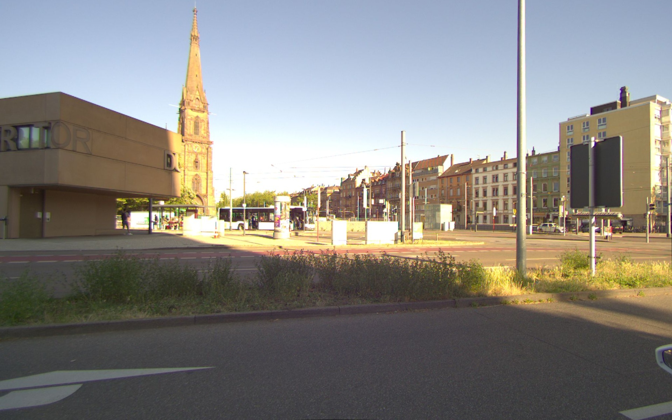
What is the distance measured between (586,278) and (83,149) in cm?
2342

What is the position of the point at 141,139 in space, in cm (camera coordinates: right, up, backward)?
(-1326, 473, -2319)

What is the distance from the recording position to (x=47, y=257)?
38.4 feet

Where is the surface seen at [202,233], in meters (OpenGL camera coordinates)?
(-10.18, -1.51, -25.69)

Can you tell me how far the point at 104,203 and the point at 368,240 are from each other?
1950cm

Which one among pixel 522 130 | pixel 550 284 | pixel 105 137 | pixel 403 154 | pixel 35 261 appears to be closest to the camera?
pixel 550 284

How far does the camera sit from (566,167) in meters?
9.05

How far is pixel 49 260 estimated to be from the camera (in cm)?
1099

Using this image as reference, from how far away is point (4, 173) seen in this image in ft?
61.8

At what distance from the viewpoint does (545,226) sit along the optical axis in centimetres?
5515

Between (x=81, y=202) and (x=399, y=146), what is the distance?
70.4ft

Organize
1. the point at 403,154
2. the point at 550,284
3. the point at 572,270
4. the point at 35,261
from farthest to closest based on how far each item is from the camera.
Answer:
the point at 403,154 > the point at 35,261 > the point at 572,270 > the point at 550,284

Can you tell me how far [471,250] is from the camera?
52.8ft

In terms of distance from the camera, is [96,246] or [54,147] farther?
[54,147]

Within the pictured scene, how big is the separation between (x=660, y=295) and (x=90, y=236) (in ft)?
85.6

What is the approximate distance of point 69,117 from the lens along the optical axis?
60.9ft

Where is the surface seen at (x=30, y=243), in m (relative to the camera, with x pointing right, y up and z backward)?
(-14.76, -1.44, -16.49)

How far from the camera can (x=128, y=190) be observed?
22.2 metres

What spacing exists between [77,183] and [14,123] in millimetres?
4547

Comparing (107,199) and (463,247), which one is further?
(107,199)

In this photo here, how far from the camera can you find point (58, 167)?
18.0 m

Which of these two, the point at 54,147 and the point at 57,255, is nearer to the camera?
the point at 57,255

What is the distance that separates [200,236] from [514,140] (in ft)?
67.9
